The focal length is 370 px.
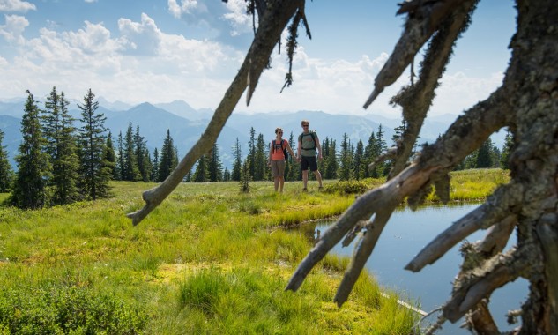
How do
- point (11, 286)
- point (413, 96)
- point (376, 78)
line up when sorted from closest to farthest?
point (376, 78) < point (413, 96) < point (11, 286)

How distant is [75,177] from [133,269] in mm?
46581

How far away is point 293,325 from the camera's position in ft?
17.5

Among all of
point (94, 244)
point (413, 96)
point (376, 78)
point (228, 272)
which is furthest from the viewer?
point (94, 244)

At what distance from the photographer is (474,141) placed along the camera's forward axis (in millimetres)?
2221

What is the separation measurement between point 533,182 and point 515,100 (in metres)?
0.47

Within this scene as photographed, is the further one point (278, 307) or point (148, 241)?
point (148, 241)

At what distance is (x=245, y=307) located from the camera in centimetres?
555

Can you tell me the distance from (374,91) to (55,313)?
174 inches

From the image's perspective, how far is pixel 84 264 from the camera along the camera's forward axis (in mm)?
7746

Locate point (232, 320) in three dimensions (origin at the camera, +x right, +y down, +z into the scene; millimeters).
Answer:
(-652, 2133, 5172)

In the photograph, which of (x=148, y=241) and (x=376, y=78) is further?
(x=148, y=241)

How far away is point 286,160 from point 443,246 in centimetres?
1543

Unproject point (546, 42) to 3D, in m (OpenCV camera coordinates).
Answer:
(1.48, -0.69, 2.05)

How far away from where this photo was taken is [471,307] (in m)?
2.18

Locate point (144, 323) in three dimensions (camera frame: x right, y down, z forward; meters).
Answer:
(-1.72, 2.00, 4.74)

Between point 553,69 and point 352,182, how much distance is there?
16889 mm

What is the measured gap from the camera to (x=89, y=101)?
5412 cm

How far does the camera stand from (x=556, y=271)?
1901mm

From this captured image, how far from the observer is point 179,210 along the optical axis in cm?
1350

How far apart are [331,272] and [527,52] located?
662 cm

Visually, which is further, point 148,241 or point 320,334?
point 148,241

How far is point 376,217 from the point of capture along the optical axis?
2285mm
